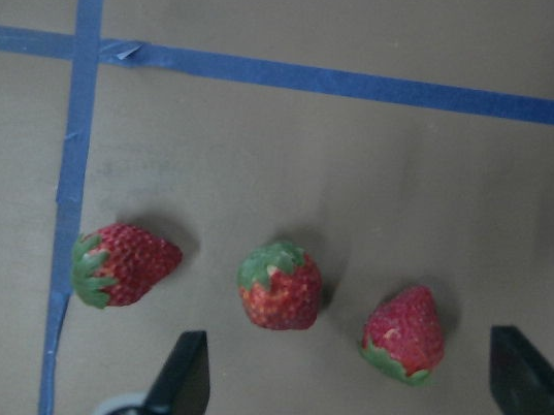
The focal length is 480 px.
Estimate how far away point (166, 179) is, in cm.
19.6
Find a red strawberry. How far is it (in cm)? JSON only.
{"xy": [119, 260], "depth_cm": 17.2}
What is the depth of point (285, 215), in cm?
19.8
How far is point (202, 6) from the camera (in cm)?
18.9
